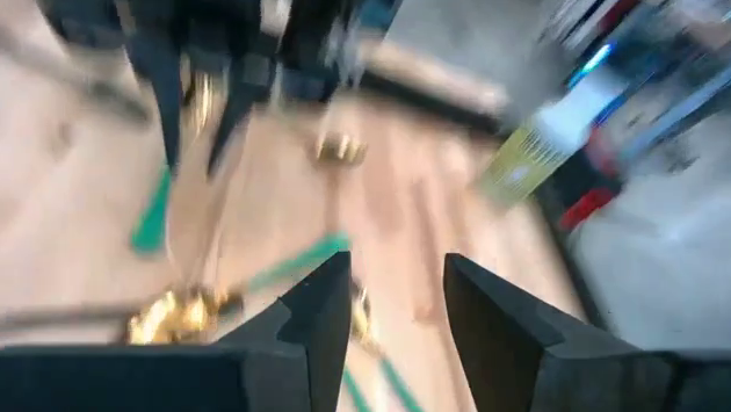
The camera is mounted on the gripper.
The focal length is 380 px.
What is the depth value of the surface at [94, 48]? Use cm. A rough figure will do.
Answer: ~25 centimetres
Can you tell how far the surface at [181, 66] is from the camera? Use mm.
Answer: ~243 millimetres
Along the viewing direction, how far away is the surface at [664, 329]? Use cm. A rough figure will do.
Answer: ~175 centimetres
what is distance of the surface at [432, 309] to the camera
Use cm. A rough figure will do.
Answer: ~35 centimetres
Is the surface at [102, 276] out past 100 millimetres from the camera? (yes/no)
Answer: yes
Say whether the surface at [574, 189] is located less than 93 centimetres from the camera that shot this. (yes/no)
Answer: no
